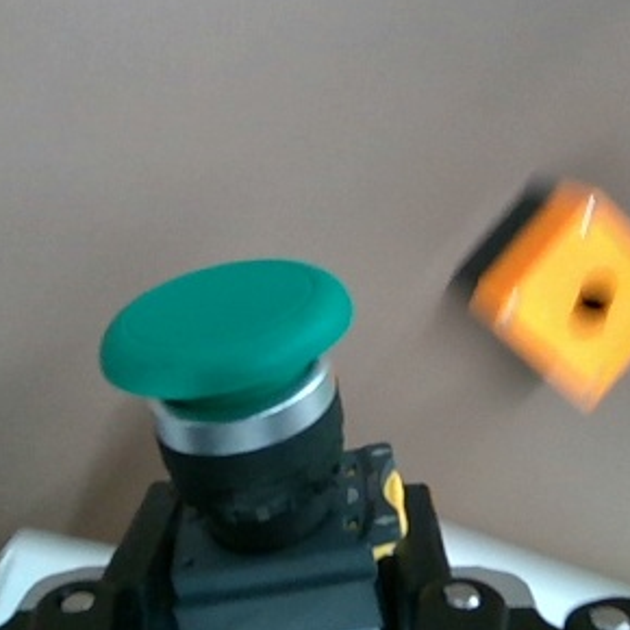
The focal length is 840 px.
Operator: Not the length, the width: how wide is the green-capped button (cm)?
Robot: approx. 4cm
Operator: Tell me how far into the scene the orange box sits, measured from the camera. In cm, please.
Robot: approx. 41cm
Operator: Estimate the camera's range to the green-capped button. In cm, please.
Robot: approx. 12cm
